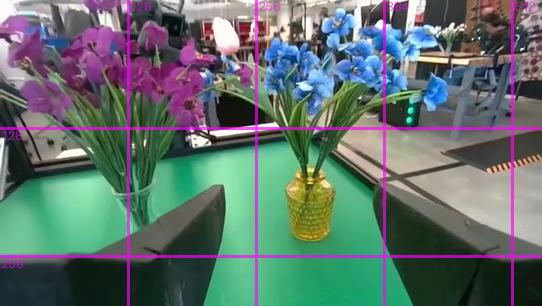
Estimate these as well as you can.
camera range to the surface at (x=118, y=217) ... 48.8 centimetres
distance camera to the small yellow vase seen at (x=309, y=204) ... 38.8 centimetres
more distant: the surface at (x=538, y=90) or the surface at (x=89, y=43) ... the surface at (x=538, y=90)
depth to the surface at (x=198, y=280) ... 7.9 centimetres
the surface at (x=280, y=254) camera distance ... 39.0 centimetres
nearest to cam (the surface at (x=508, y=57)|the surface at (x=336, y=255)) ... the surface at (x=336, y=255)
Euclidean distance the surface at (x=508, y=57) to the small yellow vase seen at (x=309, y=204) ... 353.4 centimetres
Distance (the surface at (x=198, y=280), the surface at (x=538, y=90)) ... 498.9 centimetres
